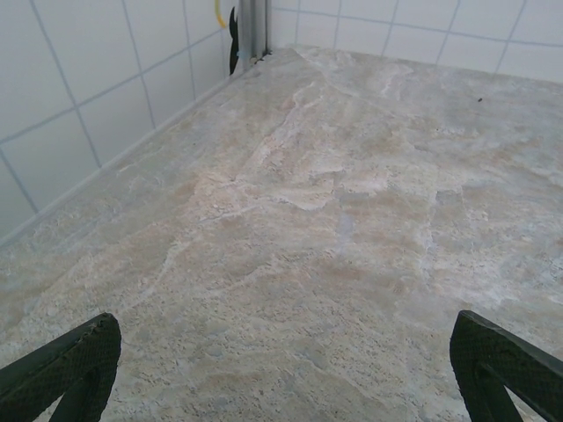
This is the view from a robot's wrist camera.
Seen from the camera, of the surface at (540, 40) and the surface at (113, 390) the further one is the surface at (540, 40).
Measured from the camera, the surface at (171, 52) is 38.1 cm away.
The extra depth of the surface at (230, 39) over the surface at (460, 120) is 16.0 cm.
Relative to the camera, the surface at (180, 272) sits at a depth of 19.0 cm.
The camera depth at the surface at (88, 237) is 20.8 cm.
Measured point to point, the surface at (88, 237) and the surface at (540, 40) are 52.6 cm apart.
